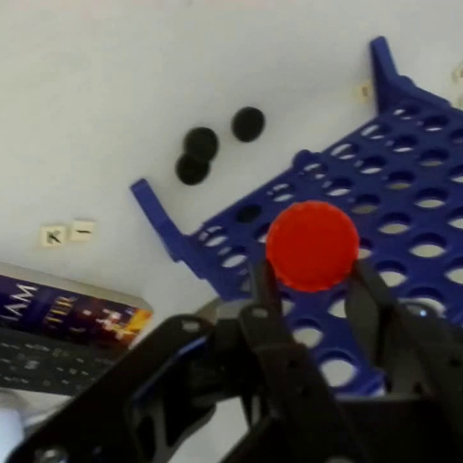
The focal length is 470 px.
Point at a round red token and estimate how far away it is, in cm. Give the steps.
Pixel: (312, 246)
Endpoints: (292, 205), (333, 285)
Span in pixels = √((333 − 292)² + (285 − 205)²) = 90 px
Actual span ≈ 3.2 cm
Depth = focal length × actual span ÷ span in pixels = 470 × 3.2 ÷ 90 = 16.7 cm
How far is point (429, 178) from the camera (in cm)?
37.8
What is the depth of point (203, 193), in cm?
43.8
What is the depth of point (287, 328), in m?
0.12
